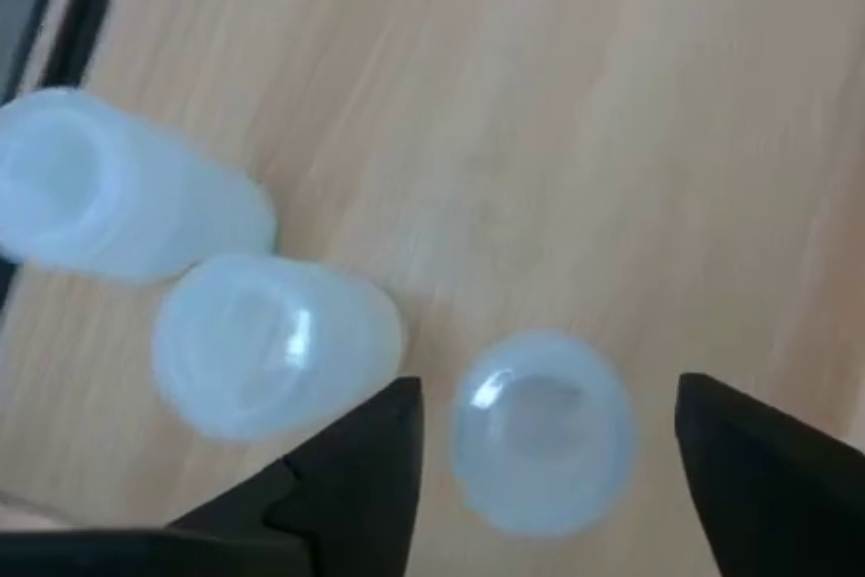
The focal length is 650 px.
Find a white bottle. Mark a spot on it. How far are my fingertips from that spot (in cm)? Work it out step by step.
Where the fingertips would meet: at (549, 407), depth ≈ 11.0 cm
White bottle: at (102, 201), depth ≈ 11.1 cm
Ahead = object depth - fingertip depth = 11.1 - 11.0 = 0.1 cm
Right of the fingertips ≈ -7.8 cm
Down from the fingertips ≈ -3.5 cm
Straight-line distance = √(ahead² + right² + down²) = √(0.1² + (-7.8)² + (-3.5)²) = 8.5 cm
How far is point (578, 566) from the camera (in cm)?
15.8
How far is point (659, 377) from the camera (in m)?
0.159
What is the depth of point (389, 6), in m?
0.171
